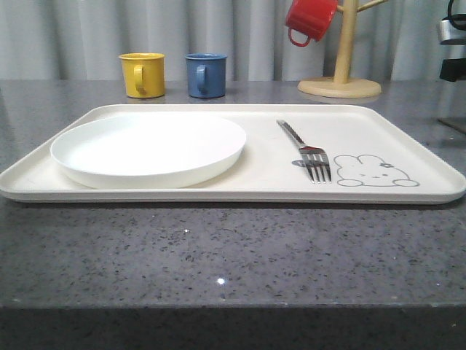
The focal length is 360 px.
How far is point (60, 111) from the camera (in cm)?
81.3
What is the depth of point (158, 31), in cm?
73.2
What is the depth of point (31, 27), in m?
0.735
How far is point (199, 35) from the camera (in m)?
0.806
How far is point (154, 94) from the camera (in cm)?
61.2
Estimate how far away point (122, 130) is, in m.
0.418
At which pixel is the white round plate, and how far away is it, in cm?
(84, 152), 37.0 cm
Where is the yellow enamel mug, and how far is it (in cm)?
(143, 72), 58.9 cm
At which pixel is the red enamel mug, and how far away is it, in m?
(312, 19), 0.609 m
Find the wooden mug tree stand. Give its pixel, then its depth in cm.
(341, 86), 66.5 cm
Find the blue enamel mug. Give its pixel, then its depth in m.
(206, 73), 0.594 m
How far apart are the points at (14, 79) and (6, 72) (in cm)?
1.9
